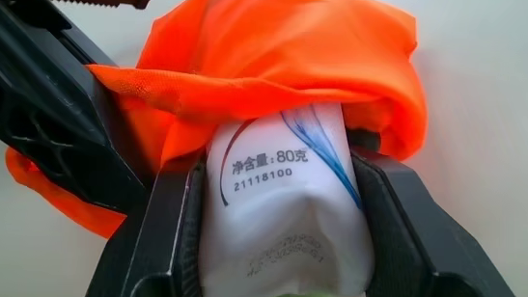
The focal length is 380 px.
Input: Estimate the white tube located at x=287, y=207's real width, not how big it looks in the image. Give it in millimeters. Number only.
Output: 32
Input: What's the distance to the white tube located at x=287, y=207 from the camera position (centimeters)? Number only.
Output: 7.0
